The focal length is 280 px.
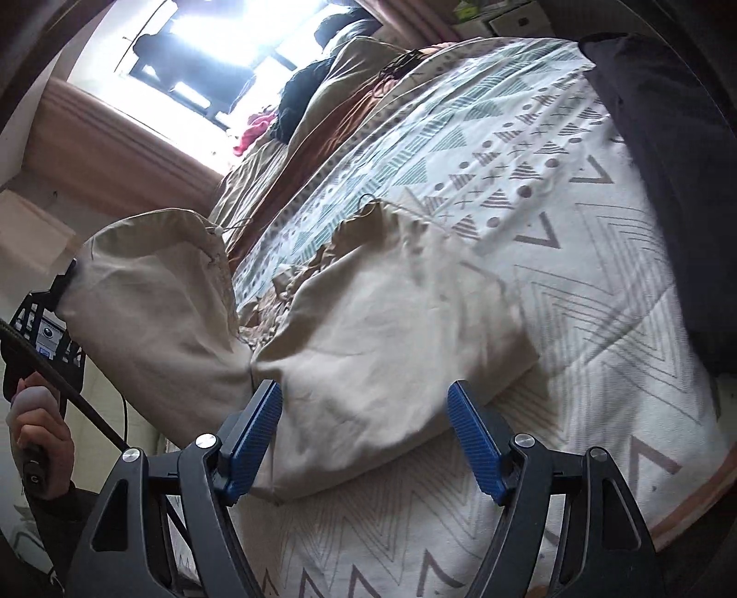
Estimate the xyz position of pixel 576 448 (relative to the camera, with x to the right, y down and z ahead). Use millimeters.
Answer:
(128, 85, 130)

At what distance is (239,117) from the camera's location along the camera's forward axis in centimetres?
180.5

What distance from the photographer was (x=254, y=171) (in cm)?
129.7

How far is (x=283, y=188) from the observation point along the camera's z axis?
92.1 cm

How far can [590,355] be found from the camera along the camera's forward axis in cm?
15.1

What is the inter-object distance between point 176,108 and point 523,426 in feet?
9.210

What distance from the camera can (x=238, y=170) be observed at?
139.7 centimetres

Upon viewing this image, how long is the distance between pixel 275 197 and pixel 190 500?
3.358ft

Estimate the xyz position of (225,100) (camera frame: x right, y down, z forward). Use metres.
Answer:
(-0.956, -1.412, 1.400)

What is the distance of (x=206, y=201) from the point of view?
1.472m

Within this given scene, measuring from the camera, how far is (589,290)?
169 mm

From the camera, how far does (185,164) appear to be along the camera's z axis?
1.339 m

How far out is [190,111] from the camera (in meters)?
1.652

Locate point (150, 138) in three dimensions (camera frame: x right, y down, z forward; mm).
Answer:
(-1294, -1033, 1135)

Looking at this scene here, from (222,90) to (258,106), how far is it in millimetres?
503

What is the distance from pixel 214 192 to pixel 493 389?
1.823 meters
